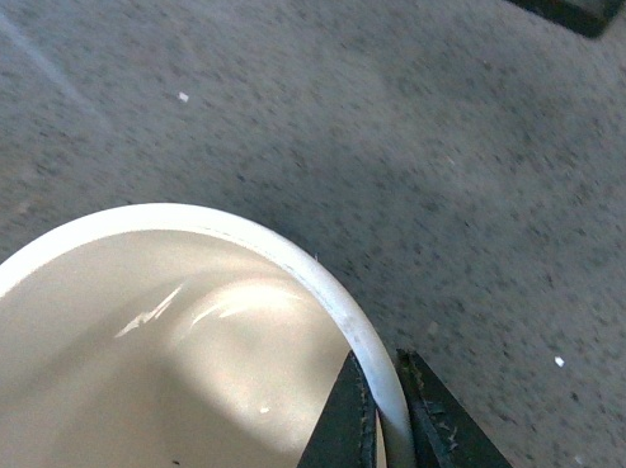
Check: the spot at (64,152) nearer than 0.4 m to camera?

yes

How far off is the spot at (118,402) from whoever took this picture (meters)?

0.139 m

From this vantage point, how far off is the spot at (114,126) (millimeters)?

239 mm

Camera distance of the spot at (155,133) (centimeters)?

23.6 cm

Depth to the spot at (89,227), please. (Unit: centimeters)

9.2 cm

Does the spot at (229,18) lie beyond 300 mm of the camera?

no

